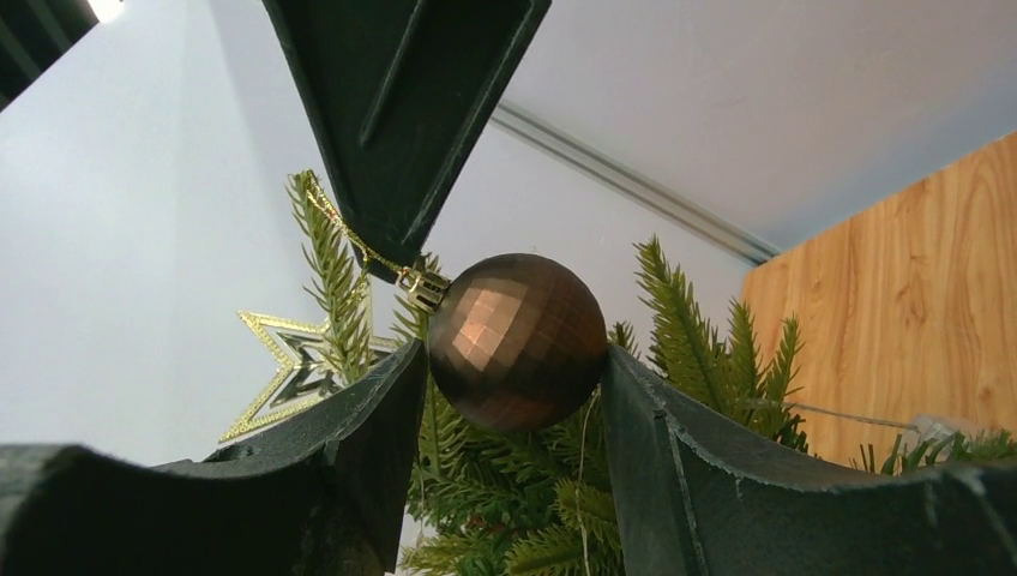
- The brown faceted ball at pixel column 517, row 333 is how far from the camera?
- 12.2 centimetres.
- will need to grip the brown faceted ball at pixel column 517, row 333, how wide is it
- 4.5 centimetres.
